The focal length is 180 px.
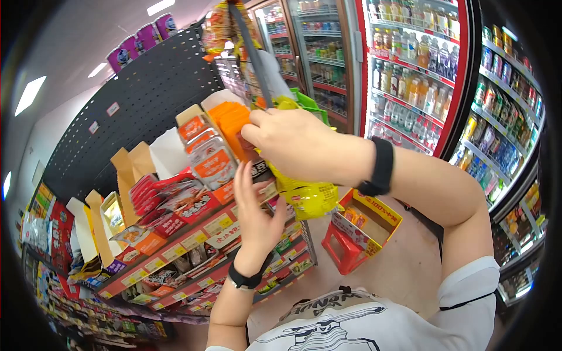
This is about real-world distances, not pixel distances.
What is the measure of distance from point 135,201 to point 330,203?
0.406 metres

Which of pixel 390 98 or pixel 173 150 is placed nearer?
pixel 173 150

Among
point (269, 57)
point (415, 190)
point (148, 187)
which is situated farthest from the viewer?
point (148, 187)

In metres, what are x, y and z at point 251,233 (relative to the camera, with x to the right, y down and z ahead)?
(-0.043, 0.093, 0.274)

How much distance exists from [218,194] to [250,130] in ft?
0.604

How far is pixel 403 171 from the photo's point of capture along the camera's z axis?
143 millimetres

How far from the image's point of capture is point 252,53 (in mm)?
221

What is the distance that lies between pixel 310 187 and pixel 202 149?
0.754 feet

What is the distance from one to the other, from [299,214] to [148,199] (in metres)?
0.325

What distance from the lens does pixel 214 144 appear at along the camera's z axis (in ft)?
0.998

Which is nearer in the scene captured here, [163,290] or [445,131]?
[163,290]

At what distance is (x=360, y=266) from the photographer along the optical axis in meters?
1.174

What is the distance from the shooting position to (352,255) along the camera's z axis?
94.1 centimetres

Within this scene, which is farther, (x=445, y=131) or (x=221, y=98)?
(x=445, y=131)

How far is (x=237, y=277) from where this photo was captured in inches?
10.53

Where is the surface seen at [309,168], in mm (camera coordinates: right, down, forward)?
(30, -6, 177)

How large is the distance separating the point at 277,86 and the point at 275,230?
0.756 ft

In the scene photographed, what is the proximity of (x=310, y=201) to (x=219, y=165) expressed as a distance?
7.98 inches

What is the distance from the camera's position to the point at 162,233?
1.047 feet

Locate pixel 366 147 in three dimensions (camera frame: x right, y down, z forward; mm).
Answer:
(85, -26, 157)

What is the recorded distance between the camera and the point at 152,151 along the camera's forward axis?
352 mm

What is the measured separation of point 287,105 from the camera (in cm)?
28.6

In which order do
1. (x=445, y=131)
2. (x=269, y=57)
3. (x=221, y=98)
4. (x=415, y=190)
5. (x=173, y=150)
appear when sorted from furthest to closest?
(x=445, y=131) > (x=221, y=98) > (x=173, y=150) > (x=269, y=57) > (x=415, y=190)
